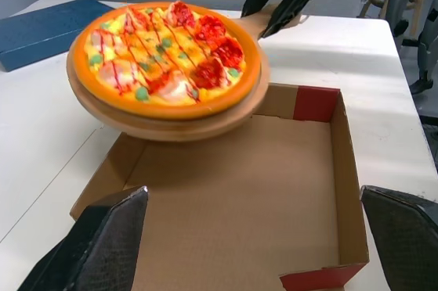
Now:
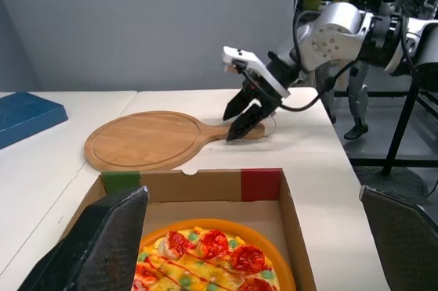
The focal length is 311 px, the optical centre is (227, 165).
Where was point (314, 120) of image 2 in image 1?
[380, 53]
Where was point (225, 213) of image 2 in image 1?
[274, 128]
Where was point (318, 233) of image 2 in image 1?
[366, 159]
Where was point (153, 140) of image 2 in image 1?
hidden
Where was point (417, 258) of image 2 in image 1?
on the gripper
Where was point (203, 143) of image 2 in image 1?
hidden
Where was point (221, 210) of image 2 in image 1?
[270, 124]
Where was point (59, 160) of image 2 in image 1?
hidden
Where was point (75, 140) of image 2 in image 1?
hidden
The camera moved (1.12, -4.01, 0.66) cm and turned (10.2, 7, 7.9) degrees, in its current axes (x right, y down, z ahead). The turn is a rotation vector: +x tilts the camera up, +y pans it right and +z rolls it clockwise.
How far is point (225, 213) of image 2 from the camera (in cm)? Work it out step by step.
Same point in image 1: (274, 128)
Lens distortion: small
Corrected for the turn = (274, 128) rotated by (-10.2, -7, -7.9) degrees = (234, 180)
Shift in y = 180 - 213 = -33 px
Pixels from centre = 180 - 165 = 15 px
Depth = (focal length * move down - pixels from centre * move ahead) / shift = (311 * (-4.01) - 15 * 0.66) / (-33) = (-1247.11 - 9.9) / (-33) = -1257.01 / (-33) = 38.1 cm
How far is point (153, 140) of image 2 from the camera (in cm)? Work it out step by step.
Same point in image 1: hidden, so can't triangulate
Depth ≈ 51.7 cm
